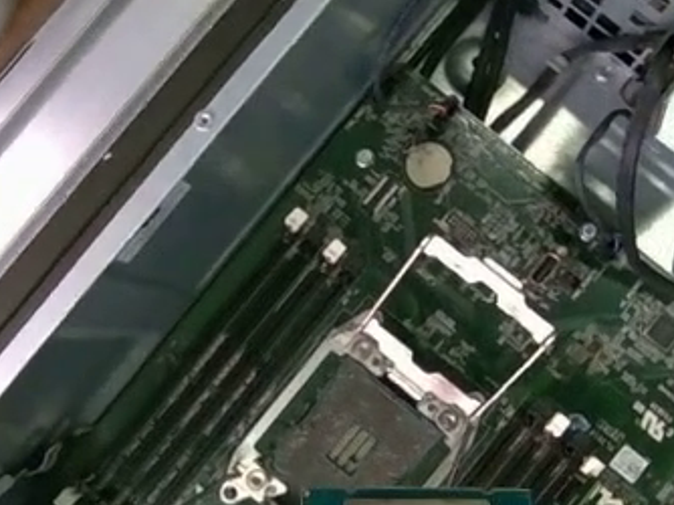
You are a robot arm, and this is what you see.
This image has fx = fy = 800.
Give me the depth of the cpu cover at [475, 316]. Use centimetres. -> The cpu cover at [475, 316] sits about 34.0cm away.
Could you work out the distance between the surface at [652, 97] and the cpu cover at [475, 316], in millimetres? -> Straight line: 116mm.
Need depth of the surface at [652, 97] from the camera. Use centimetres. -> I'd say 27.3cm.
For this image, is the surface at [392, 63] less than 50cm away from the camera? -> yes
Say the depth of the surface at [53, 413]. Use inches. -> Approximately 11.9in.
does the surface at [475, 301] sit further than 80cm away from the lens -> no
